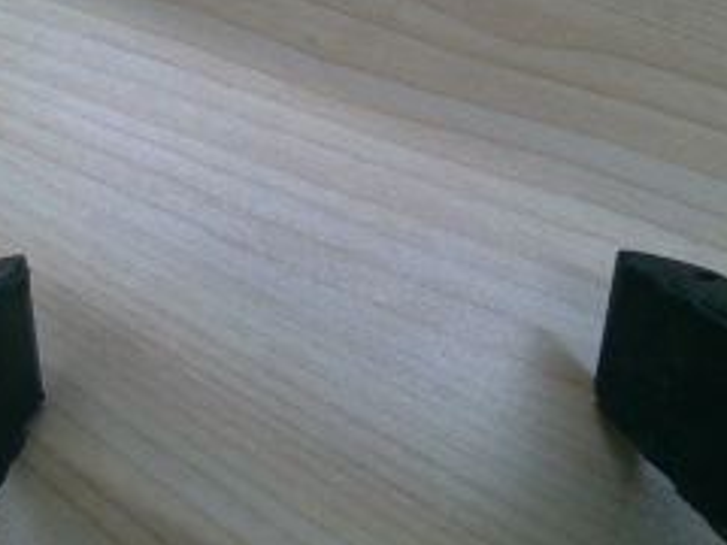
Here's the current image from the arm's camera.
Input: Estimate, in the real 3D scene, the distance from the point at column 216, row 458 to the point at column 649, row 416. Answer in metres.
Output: 0.057 meters
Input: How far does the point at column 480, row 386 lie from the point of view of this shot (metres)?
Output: 0.107 meters
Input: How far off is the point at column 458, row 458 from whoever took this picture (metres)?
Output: 0.102 meters
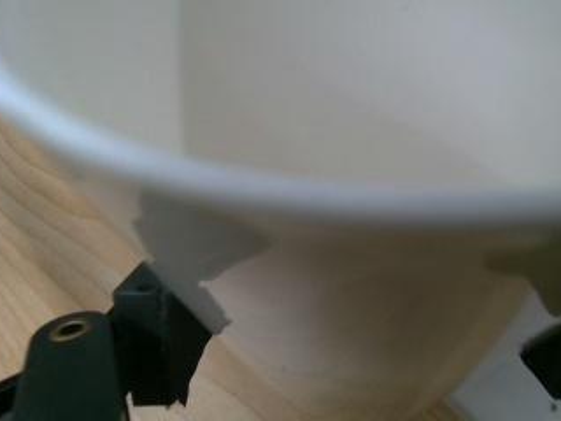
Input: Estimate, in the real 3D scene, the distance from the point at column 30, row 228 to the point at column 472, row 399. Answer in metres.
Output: 0.231 meters
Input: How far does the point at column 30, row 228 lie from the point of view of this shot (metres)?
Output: 0.219 meters
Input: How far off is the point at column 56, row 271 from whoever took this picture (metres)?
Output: 0.201 meters
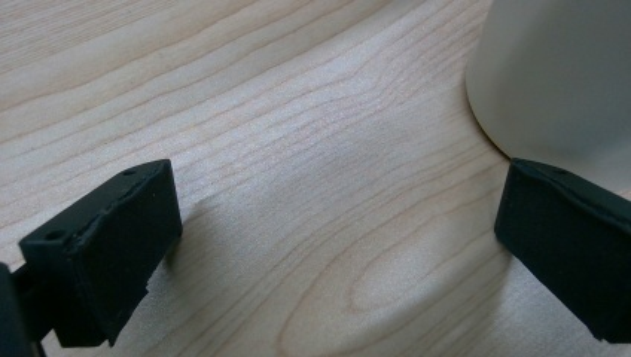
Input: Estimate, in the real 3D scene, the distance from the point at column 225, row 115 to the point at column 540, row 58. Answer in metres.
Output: 0.092 meters
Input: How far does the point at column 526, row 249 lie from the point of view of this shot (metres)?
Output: 0.076 meters
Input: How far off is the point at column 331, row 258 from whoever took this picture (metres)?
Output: 0.093 meters
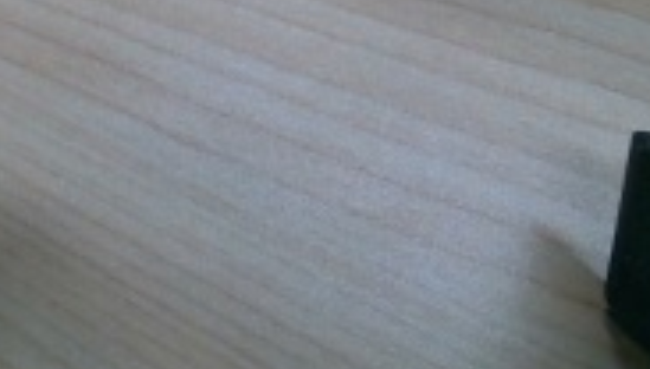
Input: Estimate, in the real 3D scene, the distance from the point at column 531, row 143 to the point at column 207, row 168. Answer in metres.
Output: 0.047 meters
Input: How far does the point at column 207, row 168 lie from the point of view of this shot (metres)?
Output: 0.109 meters
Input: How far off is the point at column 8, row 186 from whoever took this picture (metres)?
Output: 0.103 meters
